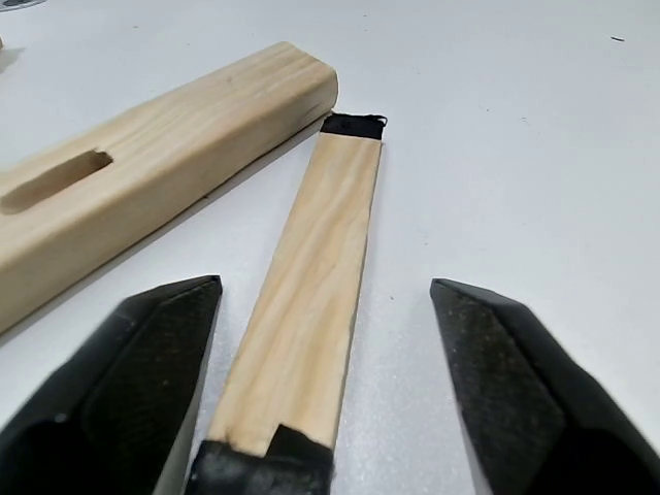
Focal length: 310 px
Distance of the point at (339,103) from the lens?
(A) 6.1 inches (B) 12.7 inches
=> (A) 6.1 inches
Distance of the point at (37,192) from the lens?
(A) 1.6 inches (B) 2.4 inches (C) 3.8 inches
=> (C) 3.8 inches
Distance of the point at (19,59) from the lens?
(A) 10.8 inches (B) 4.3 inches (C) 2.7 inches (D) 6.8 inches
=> (D) 6.8 inches
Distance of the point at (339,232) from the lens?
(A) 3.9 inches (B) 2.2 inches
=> (A) 3.9 inches
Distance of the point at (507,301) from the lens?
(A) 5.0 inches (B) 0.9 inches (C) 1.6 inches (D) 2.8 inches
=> (D) 2.8 inches
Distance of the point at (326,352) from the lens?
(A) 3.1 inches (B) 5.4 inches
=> (A) 3.1 inches
